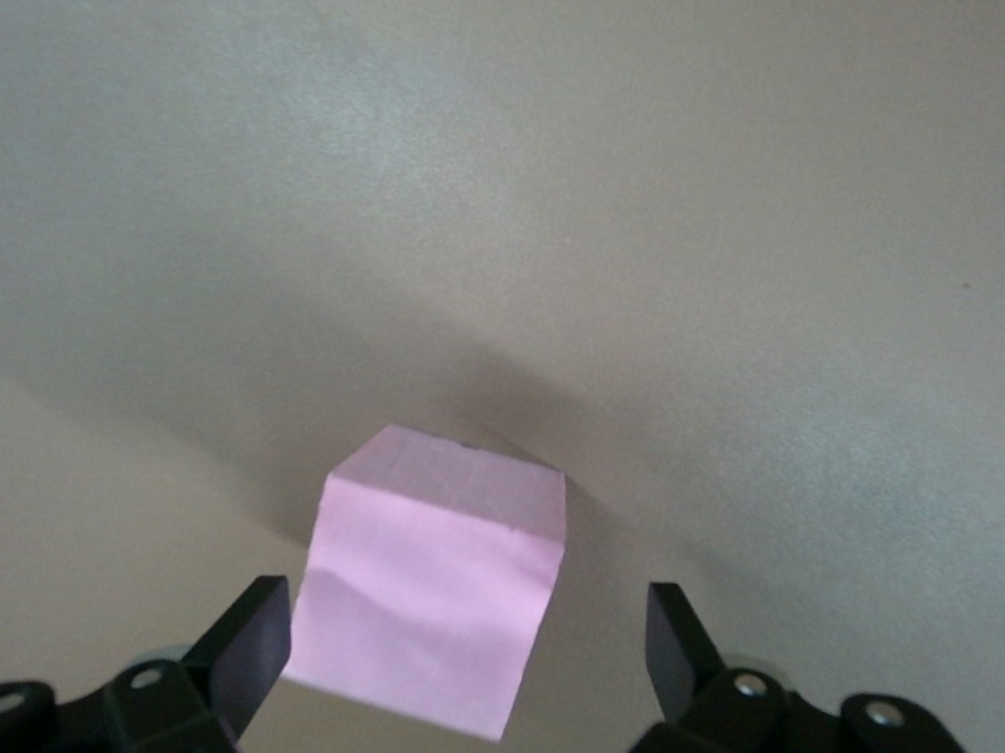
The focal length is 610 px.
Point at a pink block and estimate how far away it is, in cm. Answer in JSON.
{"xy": [437, 545], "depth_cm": 15.3}
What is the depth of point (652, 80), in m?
0.187
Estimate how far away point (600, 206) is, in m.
0.194
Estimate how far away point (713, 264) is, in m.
0.194
